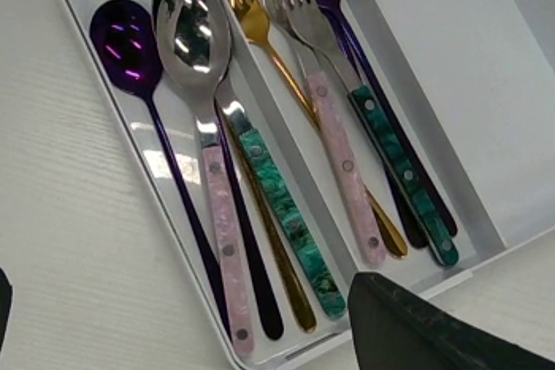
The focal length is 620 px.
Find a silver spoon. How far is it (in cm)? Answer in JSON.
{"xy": [195, 48], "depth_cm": 34.3}
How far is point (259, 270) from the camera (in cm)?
34.8
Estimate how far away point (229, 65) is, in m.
0.357
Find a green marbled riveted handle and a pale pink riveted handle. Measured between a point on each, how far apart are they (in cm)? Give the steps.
Green marbled riveted handle: at (371, 115), depth ≈ 35.8 cm
Pale pink riveted handle: at (219, 194), depth ≈ 34.5 cm
Offset across the image ≈ 10.0 cm
Depth offset = 35.8 - 34.5 = 1.3 cm
Distance = √(offset across the image² + depth offset²) = √(10.0² + 1.3²) = 10.1 cm
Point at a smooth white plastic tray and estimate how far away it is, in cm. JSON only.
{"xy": [519, 124], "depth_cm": 37.6}
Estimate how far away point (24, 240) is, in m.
0.352
